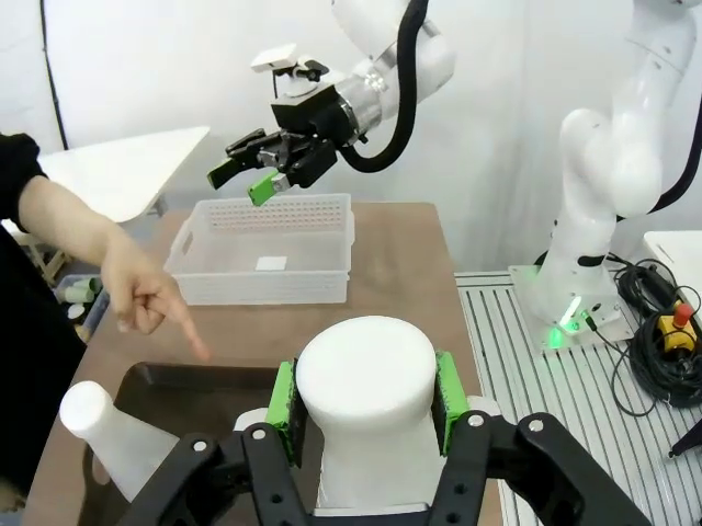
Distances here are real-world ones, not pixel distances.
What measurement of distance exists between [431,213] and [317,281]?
1.074 feet

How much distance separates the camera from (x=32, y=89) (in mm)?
1307

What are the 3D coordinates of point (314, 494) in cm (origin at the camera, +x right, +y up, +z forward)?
(-4.0, -24.4, 37.9)

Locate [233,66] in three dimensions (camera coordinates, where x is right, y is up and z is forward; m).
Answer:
(-0.411, 0.703, 1.225)

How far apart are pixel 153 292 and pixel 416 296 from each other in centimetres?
37.7

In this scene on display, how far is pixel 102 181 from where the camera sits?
0.993 metres

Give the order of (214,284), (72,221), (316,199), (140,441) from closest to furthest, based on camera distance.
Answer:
(140,441) < (72,221) < (214,284) < (316,199)

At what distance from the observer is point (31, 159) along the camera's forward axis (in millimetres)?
472

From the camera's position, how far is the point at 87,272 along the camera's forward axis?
181.8 centimetres

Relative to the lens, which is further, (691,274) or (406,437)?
(691,274)

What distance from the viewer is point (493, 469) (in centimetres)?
10.1

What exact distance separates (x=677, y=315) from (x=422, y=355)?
838 mm

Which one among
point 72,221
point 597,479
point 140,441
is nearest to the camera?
point 597,479

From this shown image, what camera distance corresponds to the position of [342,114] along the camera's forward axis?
439 millimetres

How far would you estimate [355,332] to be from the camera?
0.149m

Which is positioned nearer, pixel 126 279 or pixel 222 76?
pixel 126 279

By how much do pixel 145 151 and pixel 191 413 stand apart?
98.0cm

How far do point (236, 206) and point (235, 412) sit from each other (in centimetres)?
38.4

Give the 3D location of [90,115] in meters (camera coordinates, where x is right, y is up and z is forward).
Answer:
(-1.098, 0.643, 1.339)

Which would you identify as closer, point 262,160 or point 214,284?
point 262,160

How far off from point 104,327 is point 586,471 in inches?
26.71

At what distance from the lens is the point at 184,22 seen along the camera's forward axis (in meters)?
1.117

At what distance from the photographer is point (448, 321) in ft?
1.845
